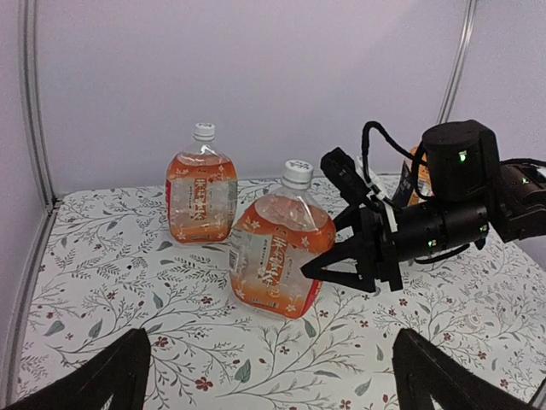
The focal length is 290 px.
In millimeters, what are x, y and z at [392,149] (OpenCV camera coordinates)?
(401, -168, 886)

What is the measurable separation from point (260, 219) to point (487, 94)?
2.998 feet

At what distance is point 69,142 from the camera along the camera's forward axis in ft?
1.665

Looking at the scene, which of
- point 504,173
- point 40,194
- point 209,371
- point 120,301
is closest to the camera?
point 504,173

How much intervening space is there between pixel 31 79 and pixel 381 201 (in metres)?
0.622

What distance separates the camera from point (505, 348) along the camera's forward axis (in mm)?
339

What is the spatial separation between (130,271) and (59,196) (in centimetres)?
33.2

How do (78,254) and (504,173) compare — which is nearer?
(504,173)

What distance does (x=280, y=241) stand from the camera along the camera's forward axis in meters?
0.305

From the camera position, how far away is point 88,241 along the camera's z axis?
0.432 metres

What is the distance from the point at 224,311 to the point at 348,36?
657mm

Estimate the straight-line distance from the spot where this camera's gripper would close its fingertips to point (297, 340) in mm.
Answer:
288

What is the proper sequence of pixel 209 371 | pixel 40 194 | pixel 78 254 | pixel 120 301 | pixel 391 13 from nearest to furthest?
pixel 209 371
pixel 120 301
pixel 78 254
pixel 40 194
pixel 391 13

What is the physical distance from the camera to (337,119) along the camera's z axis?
738 millimetres

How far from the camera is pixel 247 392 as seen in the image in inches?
10.89

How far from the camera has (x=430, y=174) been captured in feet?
0.813

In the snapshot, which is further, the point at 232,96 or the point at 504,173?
the point at 232,96

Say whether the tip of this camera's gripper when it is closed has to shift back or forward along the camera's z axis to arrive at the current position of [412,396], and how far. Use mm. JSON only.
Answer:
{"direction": "back", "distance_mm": 18}

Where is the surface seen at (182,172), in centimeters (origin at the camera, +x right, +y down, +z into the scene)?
(-12.7, -4.3, 41.1)

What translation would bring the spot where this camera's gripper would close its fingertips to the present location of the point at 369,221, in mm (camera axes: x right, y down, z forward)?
(99, -31, 186)

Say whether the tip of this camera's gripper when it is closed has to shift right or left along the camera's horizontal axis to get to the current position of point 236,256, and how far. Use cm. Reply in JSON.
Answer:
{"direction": "left", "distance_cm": 4.1}

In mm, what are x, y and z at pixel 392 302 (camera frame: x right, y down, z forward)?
(198, 164, 422)

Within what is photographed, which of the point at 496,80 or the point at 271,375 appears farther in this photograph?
the point at 496,80

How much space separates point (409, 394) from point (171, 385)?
0.928ft

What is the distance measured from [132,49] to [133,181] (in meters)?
0.291

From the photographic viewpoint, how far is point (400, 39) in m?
0.674

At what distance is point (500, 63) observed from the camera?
656 mm
